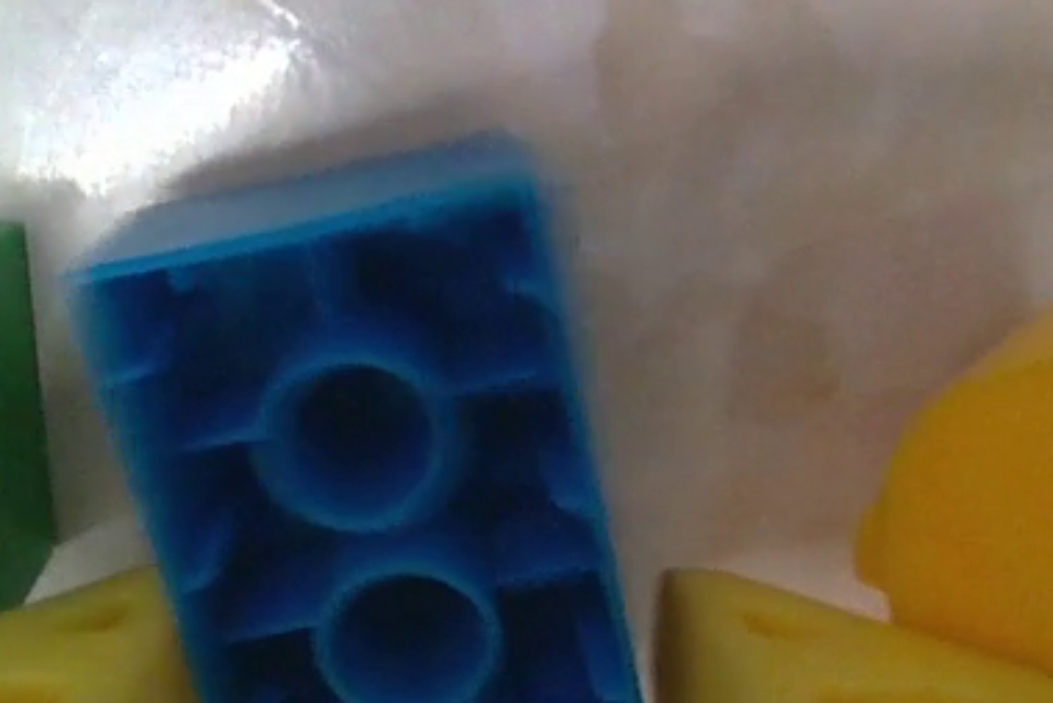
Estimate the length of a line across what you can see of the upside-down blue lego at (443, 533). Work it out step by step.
Actual span ≈ 3.2 cm
Edges: (166, 588), (603, 503)
Span in pixels = √((603 - 166)² + (588 - 503)²) = 445 px
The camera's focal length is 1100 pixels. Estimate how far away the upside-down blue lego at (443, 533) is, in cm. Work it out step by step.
Distance from the camera = focal length × actual span / span in pixels = 1100 × 3.2 / 445 = 7.9 cm
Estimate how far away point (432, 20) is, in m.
0.091
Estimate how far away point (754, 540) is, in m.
0.103
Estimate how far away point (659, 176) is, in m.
0.094
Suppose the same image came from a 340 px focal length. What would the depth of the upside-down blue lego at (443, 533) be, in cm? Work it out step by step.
Distance from the camera = focal length × actual span / span in pixels = 340 × 3.2 / 445 = 2.4 cm
